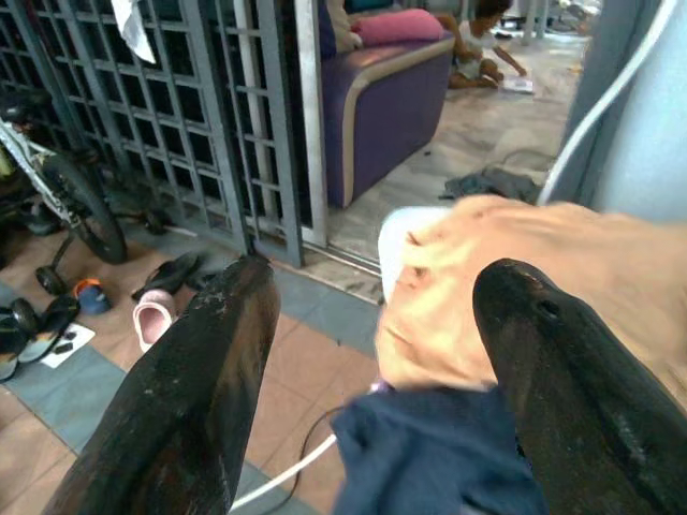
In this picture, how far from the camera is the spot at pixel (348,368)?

About 105.2 centimetres

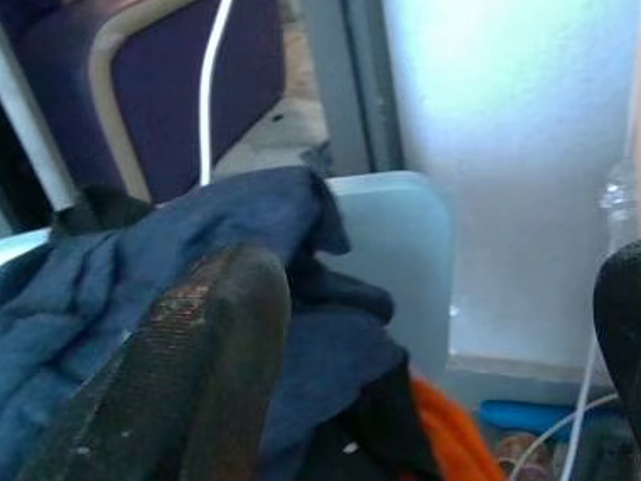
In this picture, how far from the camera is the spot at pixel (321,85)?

About 79.9 centimetres

